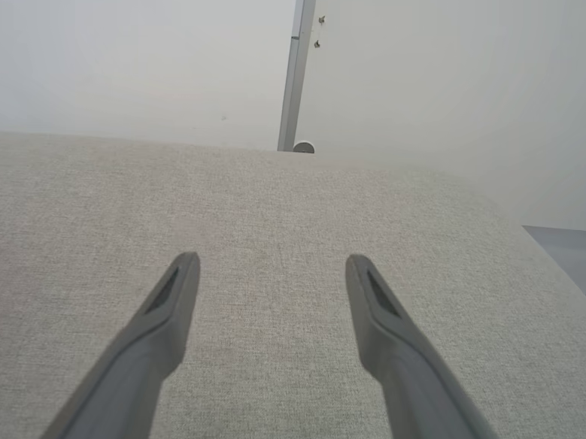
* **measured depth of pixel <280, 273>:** 267 millimetres
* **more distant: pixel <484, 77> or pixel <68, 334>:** pixel <484, 77>
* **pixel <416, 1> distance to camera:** 613 millimetres
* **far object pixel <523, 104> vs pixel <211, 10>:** pixel <523, 104>
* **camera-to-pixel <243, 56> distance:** 572 millimetres
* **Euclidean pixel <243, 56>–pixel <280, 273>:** 432 millimetres
